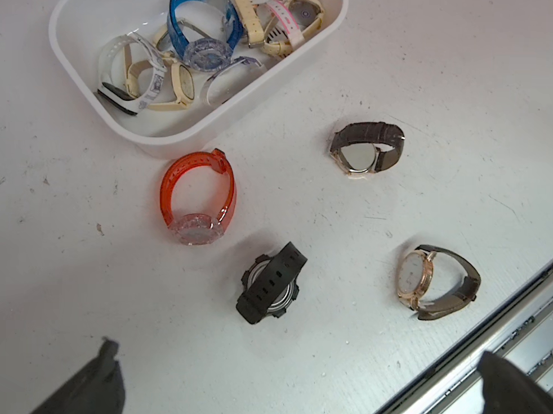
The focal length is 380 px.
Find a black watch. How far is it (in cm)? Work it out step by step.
Position in the image: (272, 282)
Edge pixels: (243, 317), (299, 252)
Span in pixels = sqrt((299 - 243)**2 + (317 - 252)**2) = 86 px
Actual span ~ 6.1 cm
Distance = focal length * actual span / span in pixels = 380 * 6.1 / 86 = 27.0 cm
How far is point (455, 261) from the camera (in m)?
0.347
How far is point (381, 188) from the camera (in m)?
0.362
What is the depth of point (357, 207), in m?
0.353
